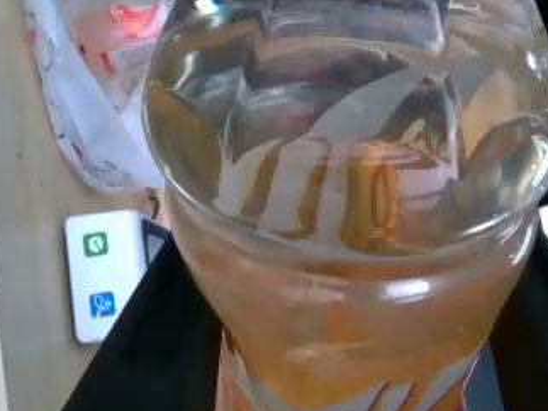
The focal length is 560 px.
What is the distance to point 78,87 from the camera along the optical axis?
16.94 inches

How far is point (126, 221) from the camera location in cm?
40.5

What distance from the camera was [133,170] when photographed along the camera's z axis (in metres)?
0.517

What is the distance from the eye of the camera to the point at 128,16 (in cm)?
55.2

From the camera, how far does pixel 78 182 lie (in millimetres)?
476

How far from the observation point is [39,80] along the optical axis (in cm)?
43.1

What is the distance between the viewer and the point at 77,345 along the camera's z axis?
1.307 ft

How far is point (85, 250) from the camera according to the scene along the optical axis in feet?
1.292

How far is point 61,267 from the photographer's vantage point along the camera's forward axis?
400mm
